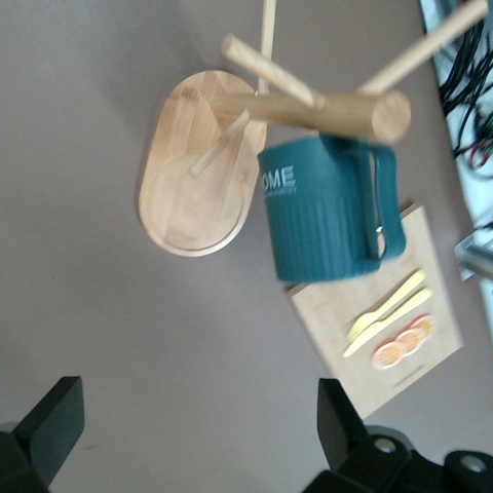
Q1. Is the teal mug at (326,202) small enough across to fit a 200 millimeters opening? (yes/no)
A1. yes

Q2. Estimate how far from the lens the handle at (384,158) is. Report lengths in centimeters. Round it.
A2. 24 centimeters

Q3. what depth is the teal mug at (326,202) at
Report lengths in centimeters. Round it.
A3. 26 centimeters

